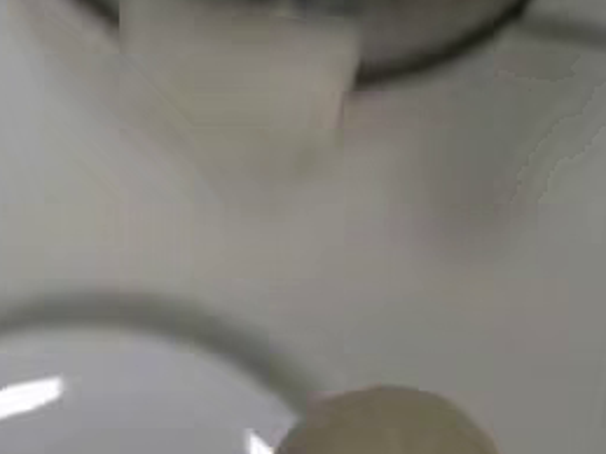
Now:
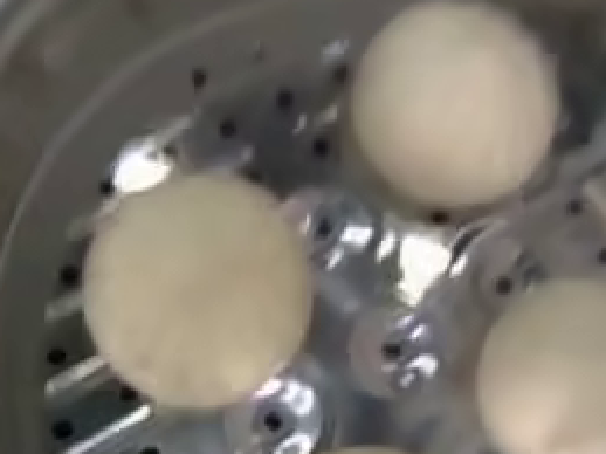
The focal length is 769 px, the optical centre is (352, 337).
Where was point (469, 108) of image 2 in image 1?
out of view
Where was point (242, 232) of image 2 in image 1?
out of view
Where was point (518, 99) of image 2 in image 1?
out of view
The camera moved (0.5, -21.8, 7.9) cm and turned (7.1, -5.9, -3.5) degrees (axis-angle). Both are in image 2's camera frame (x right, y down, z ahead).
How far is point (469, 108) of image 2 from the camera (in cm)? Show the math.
In image 1: out of view, so can't triangulate
Estimated depth ≈ 26.3 cm
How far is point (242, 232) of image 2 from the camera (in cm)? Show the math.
In image 1: out of view, so can't triangulate
Estimated depth ≈ 23.8 cm
